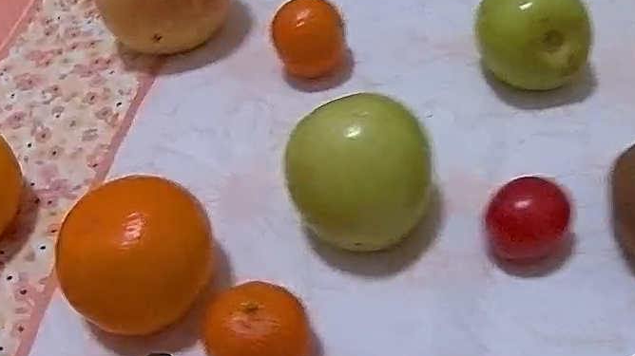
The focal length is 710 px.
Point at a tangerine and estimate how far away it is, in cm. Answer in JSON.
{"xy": [258, 340], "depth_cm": 21.3}
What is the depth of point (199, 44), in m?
0.341
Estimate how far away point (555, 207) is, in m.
0.244
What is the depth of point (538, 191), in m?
0.245
